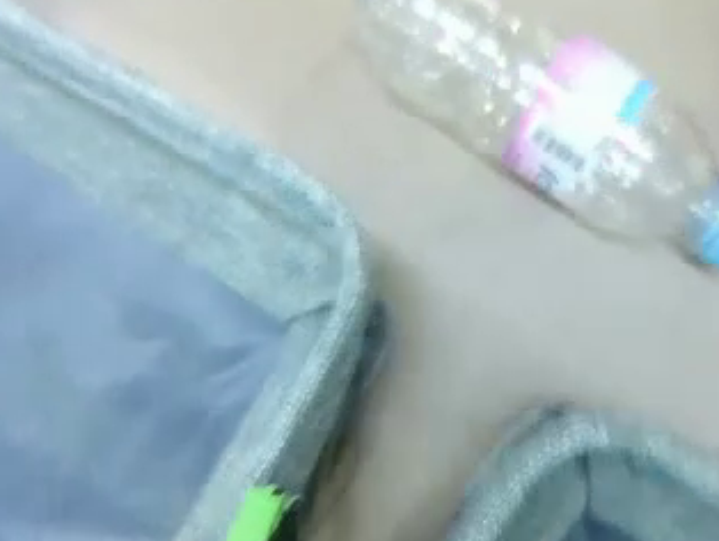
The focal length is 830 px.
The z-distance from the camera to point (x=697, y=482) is 21.6 cm.
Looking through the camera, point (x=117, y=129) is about 31.8 cm away.
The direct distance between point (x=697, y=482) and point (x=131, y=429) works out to 21.2 cm.
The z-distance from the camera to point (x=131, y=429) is 31.9 cm.
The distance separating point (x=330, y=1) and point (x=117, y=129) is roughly 10.3 cm.
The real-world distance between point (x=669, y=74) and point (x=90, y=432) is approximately 27.7 cm.
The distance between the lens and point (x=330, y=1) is 33.8 cm.
